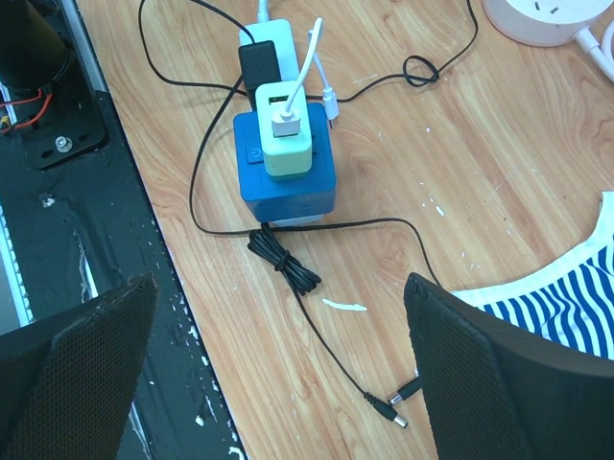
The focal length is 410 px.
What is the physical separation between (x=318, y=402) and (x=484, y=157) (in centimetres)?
23.2

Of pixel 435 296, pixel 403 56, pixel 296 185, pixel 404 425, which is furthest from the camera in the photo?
pixel 403 56

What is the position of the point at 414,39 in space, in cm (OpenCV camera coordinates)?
(9.6, -16.9, 36.6)

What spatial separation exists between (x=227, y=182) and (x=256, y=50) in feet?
0.36

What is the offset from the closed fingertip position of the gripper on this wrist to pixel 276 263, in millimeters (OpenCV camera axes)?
(-13, 6, 163)

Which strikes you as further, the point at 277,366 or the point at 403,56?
the point at 403,56

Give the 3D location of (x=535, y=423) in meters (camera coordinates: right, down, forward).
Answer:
(0.037, 0.032, 0.068)

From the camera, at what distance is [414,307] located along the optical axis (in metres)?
0.14

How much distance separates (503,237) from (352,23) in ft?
0.75

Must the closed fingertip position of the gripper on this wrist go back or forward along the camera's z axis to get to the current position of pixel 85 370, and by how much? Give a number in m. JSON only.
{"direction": "back", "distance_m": 0.051}

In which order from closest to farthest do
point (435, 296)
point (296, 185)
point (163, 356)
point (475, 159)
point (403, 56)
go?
point (435, 296) < point (296, 185) < point (163, 356) < point (475, 159) < point (403, 56)

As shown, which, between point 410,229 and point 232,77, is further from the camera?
point 232,77

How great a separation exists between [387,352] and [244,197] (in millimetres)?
158

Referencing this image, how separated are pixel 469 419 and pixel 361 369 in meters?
0.22

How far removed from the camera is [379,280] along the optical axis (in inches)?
12.60

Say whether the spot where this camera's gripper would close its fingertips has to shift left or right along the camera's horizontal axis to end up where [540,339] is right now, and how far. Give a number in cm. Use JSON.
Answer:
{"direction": "right", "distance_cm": 6.0}

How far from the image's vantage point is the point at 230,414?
304mm

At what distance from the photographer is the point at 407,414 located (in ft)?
0.98

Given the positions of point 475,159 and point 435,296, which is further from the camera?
point 475,159

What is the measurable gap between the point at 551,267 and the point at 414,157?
0.432 feet

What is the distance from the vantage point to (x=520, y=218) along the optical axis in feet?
1.07

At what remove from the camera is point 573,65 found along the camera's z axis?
1.157 ft

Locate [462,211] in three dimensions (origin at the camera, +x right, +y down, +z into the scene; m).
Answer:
(0.123, -0.015, 0.329)

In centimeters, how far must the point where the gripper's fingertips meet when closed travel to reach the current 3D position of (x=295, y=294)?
17.4

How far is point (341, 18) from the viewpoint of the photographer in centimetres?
37.5

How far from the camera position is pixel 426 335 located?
12.3 centimetres

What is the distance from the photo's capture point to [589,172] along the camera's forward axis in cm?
33.1
